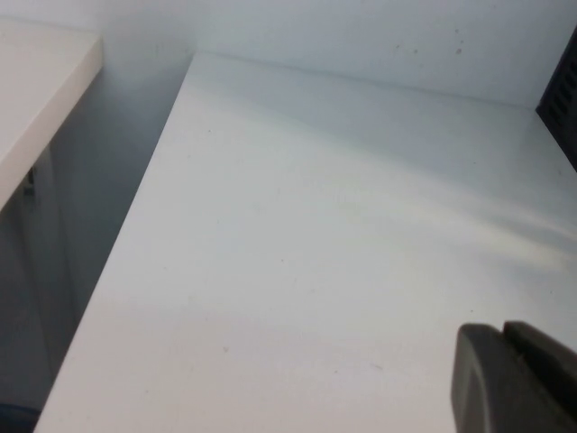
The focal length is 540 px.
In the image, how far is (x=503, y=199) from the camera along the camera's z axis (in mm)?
436

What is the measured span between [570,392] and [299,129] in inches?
15.85

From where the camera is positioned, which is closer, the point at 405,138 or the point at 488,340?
the point at 488,340

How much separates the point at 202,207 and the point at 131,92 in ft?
0.95

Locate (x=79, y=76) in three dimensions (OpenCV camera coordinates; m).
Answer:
(-0.189, -0.136, 0.506)

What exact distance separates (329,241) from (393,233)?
0.05m

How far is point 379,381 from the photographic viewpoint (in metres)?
0.28

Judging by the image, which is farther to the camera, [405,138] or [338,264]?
[405,138]

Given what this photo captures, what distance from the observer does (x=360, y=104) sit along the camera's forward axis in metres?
0.53

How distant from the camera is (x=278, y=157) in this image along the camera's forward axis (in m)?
0.43

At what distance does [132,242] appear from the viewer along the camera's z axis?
0.33m

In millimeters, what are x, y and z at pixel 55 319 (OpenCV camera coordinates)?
(-322, 135, 769)

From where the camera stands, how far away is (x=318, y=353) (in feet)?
0.94

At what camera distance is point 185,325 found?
0.29 m

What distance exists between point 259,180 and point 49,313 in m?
0.49

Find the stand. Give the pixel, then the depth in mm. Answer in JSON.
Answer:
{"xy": [563, 100], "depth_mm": 551}

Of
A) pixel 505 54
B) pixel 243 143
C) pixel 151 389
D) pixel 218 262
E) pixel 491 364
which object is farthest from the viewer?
pixel 505 54

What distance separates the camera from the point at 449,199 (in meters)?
0.42
